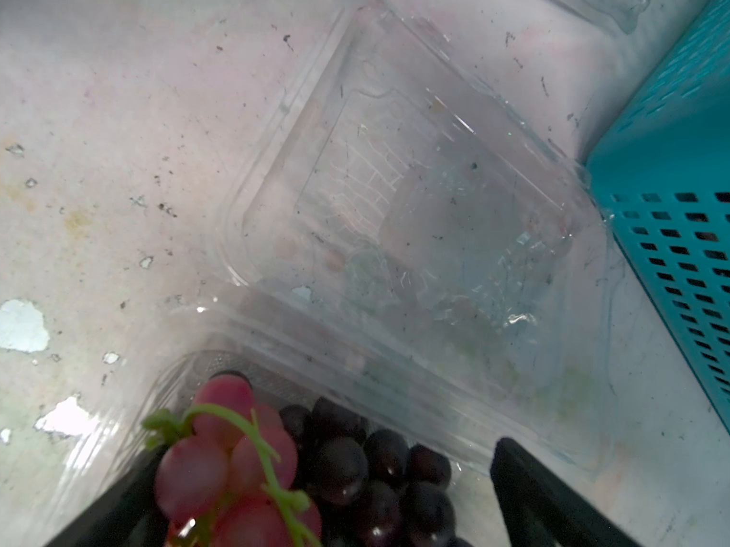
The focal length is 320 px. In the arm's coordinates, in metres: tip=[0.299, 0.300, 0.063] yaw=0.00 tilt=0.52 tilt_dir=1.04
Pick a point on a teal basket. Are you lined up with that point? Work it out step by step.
Teal basket: pixel (683, 166)
Where the gripper would land: (296, 389)
Error right in the image ≈ 0.156 m
Error up in the image ≈ 0.091 m
Image right, in the arm's axes = (cos(yaw), sin(yaw)) = (cos(0.00), sin(0.00)) = (1.000, 0.000)
Image up, in the arm's axes = (-sin(yaw), cos(yaw)) = (0.000, 1.000)
Move = error right × image right + error up × image up = 0.156 × (1.000, 0.000) + 0.091 × (0.000, 1.000) = (0.156, 0.091) m
New position = tip + move = (0.299, 0.300) + (0.156, 0.091) = (0.455, 0.391) m
Distance to move = √(0.156² + 0.091²) = 0.181 m
Lined up (within 0.02 m)? 0.181 ≥ 0.02, so no
